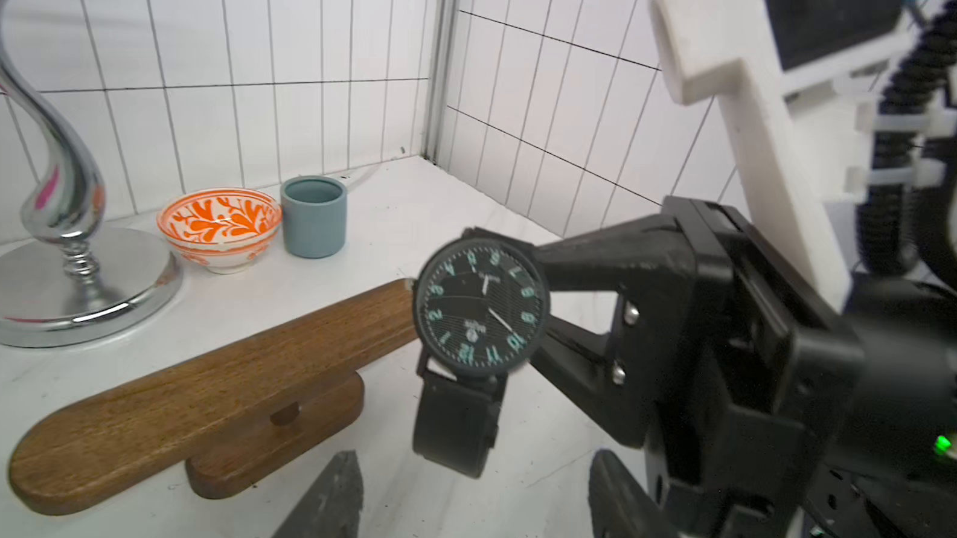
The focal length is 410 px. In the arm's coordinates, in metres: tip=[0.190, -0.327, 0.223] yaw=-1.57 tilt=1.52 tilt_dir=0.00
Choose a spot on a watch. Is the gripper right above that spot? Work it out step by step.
Watch: at (482, 307)
Where the gripper would land: below the image
Error right in the image ≈ 0.001 m
Error up in the image ≈ 0.030 m
Image right, in the arm's axes = (cos(yaw), sin(yaw)) = (cos(-1.57), sin(-1.57)) = (0.001, -1.000)
Image up, in the arm's axes = (-sin(yaw), cos(yaw)) = (1.000, 0.001)
Move = error right × image right + error up × image up = 0.001 × (0.001, -1.000) + 0.030 × (1.000, 0.001) = (0.030, -0.001) m
New position = tip + move = (0.190, -0.327) + (0.030, -0.001) = (0.220, -0.328) m
Distance to move = √(0.030² + (-0.001)²) = 0.030 m
Lined up (within 0.02 m)? 0.030 ≥ 0.02, so no
